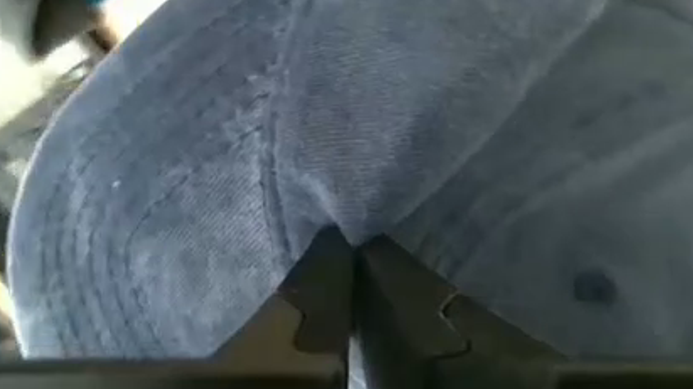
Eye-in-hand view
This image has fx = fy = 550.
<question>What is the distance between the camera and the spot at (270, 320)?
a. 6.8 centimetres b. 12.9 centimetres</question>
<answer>a. 6.8 centimetres</answer>
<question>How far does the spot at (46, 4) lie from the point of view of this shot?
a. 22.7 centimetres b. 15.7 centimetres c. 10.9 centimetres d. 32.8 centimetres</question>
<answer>a. 22.7 centimetres</answer>
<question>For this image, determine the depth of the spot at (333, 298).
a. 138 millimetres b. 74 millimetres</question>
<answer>b. 74 millimetres</answer>
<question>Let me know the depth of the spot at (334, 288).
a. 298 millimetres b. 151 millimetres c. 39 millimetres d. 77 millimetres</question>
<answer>d. 77 millimetres</answer>
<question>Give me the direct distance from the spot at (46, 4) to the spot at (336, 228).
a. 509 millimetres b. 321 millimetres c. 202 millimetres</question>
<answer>c. 202 millimetres</answer>
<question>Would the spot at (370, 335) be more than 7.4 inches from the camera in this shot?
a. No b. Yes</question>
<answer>a. No</answer>
